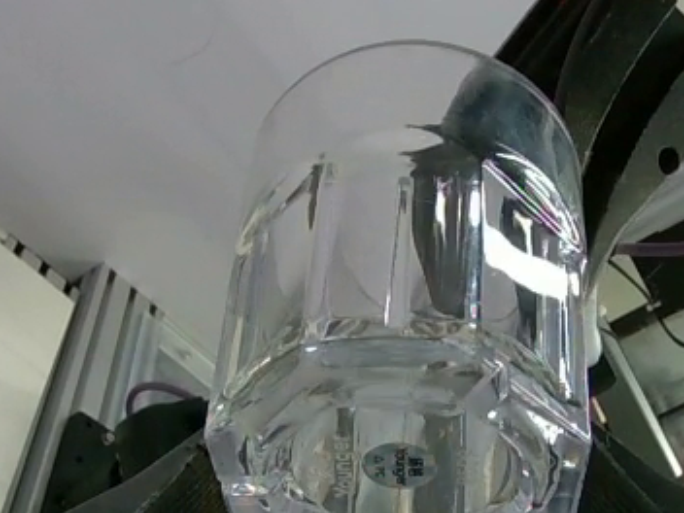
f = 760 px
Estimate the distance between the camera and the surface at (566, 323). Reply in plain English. About 5.3 inches from the camera.
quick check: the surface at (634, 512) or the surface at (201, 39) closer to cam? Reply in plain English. It's the surface at (634, 512).
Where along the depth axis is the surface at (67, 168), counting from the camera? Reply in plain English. About 30.1 inches from the camera.
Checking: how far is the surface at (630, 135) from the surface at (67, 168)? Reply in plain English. Somewhere around 25.2 inches.
